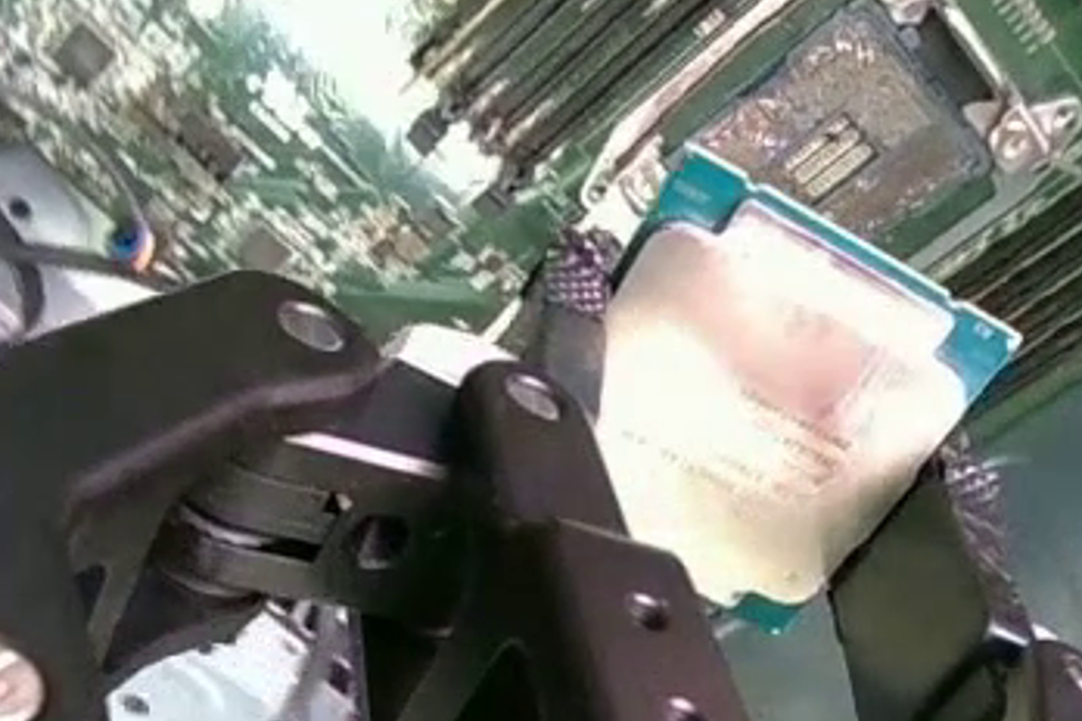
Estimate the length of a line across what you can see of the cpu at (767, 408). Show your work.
Physical size ≈ 4.2 cm
Edges: (605, 311), (904, 490)
Apparent size = sqrt((904 - 605)^2 + (490 - 311)^2) = 348 px
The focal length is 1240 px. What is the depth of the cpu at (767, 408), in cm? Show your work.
Distance = focal length * physical size / apparent size = 1240 * 4.2 / 348 = 15.0 cm
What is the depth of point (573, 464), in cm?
10.5
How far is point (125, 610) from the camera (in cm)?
9.6
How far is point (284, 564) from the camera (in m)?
0.102
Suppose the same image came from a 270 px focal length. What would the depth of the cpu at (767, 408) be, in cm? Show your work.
Distance = focal length * physical size / apparent size = 270 * 4.2 / 348 = 3.3 cm
